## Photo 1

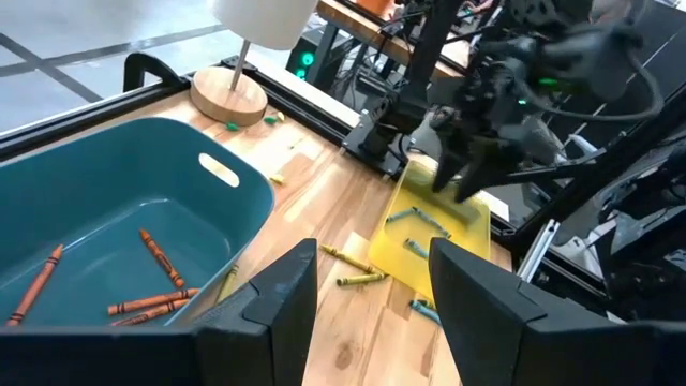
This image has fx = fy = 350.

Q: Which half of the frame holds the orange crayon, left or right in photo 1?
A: left
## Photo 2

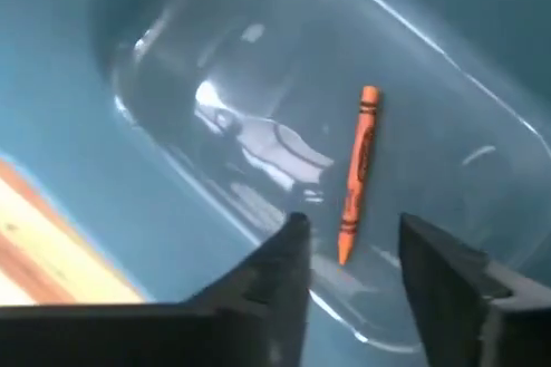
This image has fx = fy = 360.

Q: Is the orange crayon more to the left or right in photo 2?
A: right
